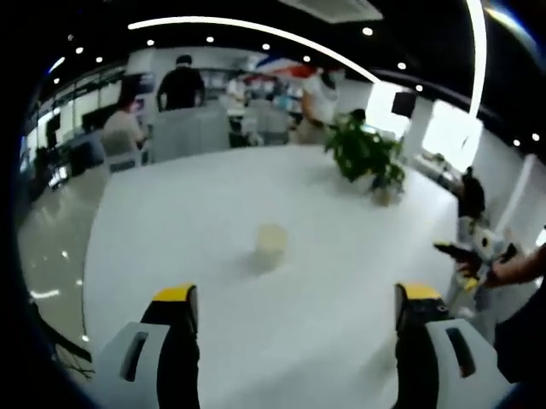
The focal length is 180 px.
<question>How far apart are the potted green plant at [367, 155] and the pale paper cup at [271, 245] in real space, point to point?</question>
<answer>About 502 mm.</answer>
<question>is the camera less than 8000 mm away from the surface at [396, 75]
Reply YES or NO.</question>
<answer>YES.</answer>
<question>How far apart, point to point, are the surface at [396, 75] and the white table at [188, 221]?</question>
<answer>About 5471 mm.</answer>
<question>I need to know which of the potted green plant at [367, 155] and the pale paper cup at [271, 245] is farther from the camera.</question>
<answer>The potted green plant.</answer>
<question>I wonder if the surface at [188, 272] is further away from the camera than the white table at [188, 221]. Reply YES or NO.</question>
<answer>NO.</answer>
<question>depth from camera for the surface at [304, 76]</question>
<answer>About 4513 mm.</answer>
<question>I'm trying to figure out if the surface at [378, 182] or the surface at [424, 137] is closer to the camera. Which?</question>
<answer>The surface at [378, 182].</answer>
